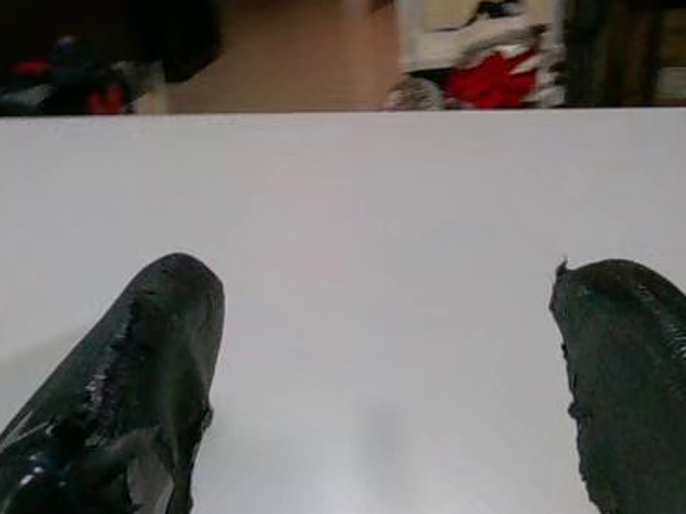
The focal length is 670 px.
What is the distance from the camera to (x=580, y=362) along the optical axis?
0.307 ft

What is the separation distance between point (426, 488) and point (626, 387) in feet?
0.57

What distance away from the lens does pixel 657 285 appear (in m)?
0.08

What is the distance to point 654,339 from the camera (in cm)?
7.4

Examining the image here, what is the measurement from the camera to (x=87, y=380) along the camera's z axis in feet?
0.22

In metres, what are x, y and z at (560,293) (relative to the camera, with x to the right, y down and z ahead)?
(0.033, 0.006, 0.099)

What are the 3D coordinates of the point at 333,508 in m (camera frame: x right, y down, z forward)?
(-0.003, 0.088, 0.237)

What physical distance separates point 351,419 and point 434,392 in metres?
0.04

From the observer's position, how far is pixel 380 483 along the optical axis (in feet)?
0.80

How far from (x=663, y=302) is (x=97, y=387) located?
0.06m

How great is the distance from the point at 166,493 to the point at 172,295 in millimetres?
25

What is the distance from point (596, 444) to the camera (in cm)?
8.9

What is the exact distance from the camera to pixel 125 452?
6.4 cm

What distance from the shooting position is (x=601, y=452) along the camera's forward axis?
0.09 metres

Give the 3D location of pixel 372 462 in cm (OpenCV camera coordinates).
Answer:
(1.1, 7.7, 25.1)

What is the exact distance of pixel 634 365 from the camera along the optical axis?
77 millimetres

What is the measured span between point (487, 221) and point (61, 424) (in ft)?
1.11
